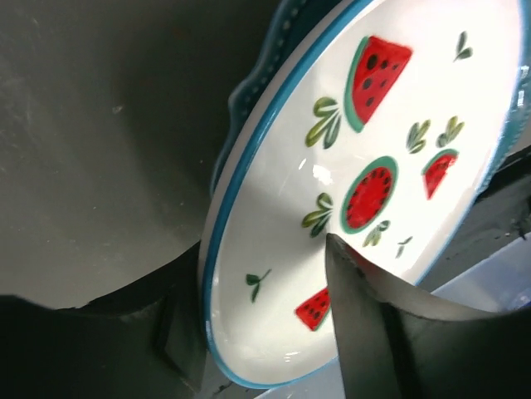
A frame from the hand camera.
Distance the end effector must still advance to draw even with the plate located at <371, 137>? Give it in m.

0.026

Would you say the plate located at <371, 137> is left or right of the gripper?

right

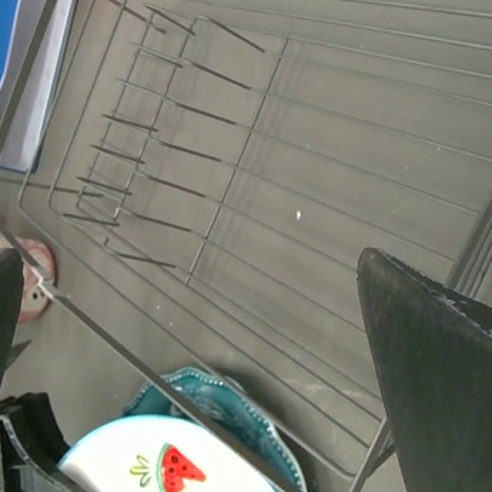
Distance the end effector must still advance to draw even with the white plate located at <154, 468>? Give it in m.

0.016

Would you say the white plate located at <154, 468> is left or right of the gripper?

left

